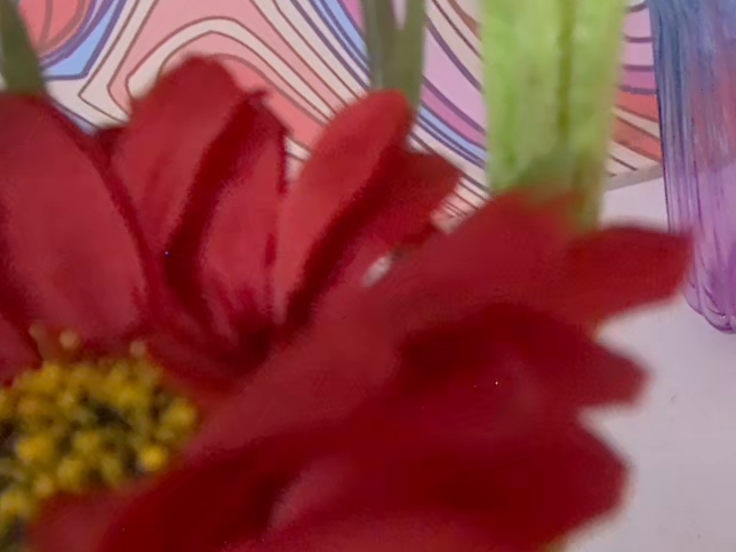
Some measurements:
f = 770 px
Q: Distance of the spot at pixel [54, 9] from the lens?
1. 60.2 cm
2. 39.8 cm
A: 1
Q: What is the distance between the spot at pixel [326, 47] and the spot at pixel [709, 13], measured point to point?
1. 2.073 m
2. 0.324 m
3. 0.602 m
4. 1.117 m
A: 2
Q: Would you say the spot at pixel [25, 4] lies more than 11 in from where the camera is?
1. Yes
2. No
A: 1
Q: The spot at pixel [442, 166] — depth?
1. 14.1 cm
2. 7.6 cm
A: 2
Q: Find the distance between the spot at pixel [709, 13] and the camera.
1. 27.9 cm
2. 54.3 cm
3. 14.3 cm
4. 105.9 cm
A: 1
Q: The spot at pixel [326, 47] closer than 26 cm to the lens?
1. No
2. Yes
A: 1
